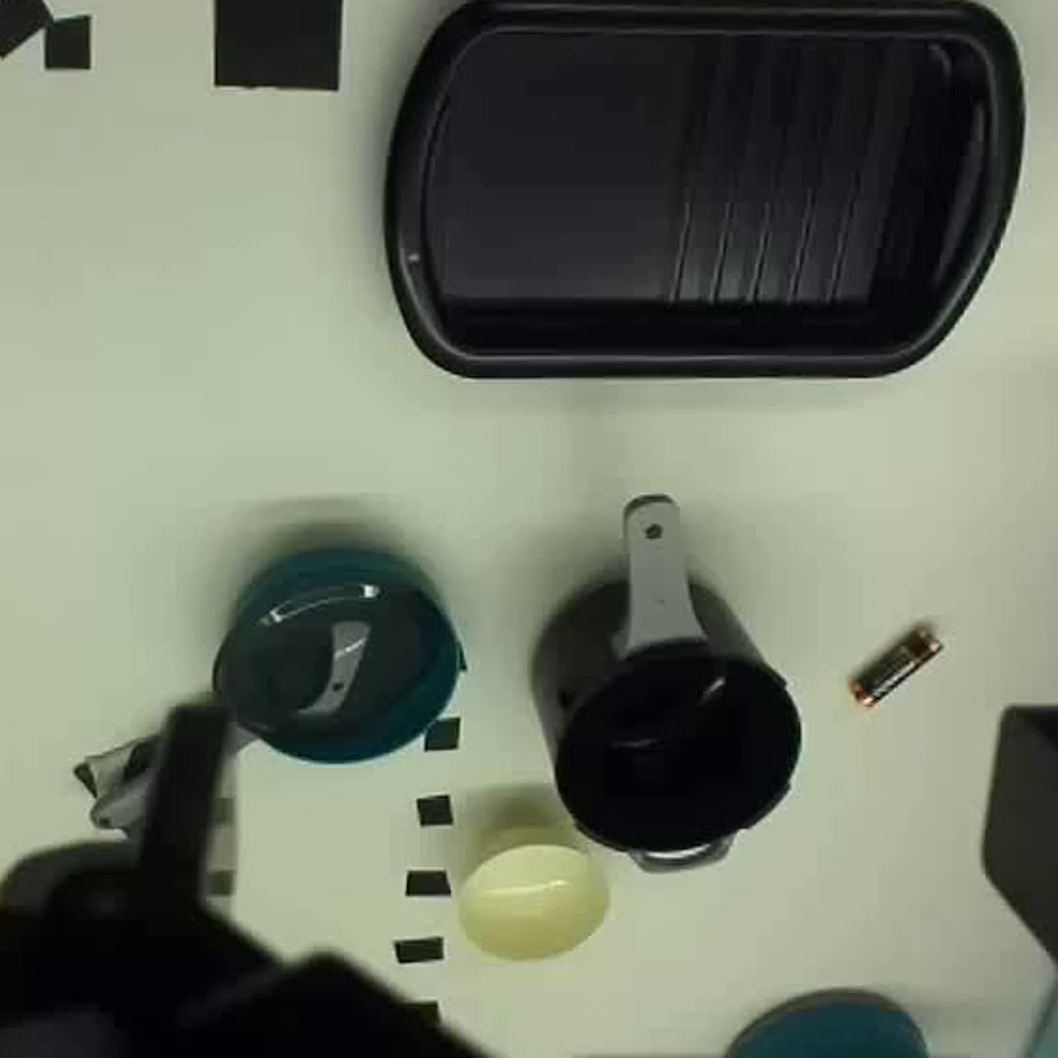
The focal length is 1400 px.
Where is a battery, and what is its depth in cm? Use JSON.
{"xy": [896, 665], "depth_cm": 70.8}
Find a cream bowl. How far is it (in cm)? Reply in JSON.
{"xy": [533, 898], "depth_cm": 76.0}
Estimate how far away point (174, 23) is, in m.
0.546
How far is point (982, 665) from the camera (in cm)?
72.6
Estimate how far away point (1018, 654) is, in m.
0.723
